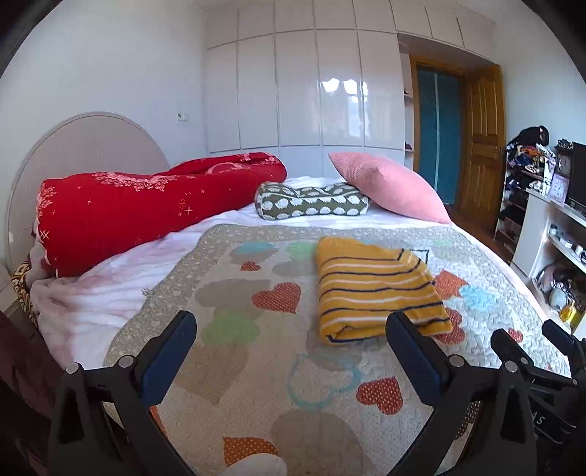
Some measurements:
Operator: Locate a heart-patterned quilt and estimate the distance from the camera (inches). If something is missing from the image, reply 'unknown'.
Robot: [256, 366], 11 inches
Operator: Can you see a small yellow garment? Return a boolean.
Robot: True
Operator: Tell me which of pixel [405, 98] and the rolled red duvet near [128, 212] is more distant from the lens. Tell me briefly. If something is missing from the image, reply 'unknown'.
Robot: Probably pixel [405, 98].
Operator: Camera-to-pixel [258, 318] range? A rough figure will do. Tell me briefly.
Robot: Roughly 14 inches from the viewpoint.
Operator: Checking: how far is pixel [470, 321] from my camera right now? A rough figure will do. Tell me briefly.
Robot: About 11 inches.
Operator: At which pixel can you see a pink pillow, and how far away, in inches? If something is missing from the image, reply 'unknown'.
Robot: [388, 186], 24 inches
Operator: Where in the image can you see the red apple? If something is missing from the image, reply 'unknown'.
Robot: unknown
